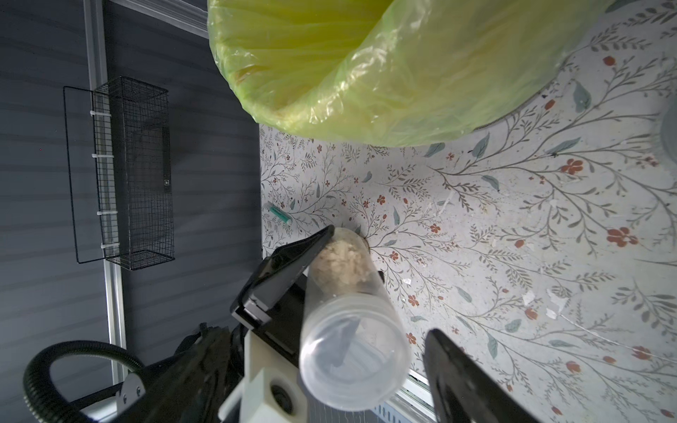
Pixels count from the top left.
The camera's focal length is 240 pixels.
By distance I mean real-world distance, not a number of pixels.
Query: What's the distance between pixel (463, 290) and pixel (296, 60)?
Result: roughly 347 mm
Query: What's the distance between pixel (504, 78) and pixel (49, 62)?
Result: roughly 793 mm
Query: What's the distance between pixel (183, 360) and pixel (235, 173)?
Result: roughly 747 mm
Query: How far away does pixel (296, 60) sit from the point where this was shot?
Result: roughly 199 mm
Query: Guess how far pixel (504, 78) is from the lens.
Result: roughly 115 mm
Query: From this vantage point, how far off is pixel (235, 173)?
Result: roughly 765 mm
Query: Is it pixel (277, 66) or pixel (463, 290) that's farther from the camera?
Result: pixel (463, 290)
